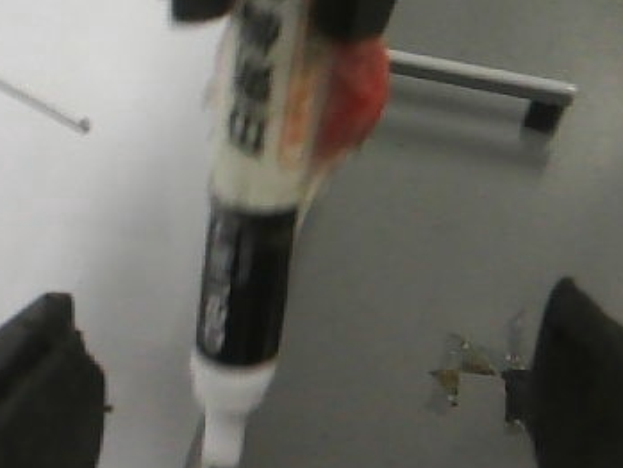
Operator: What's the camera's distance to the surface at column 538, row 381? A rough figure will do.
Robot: 0.1 metres
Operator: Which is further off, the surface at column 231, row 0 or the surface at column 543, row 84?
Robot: The surface at column 543, row 84
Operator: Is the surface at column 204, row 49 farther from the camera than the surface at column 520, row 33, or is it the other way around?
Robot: The surface at column 520, row 33
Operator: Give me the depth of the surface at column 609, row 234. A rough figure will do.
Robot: 1.3 metres
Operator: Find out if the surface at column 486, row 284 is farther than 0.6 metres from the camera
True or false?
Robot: True
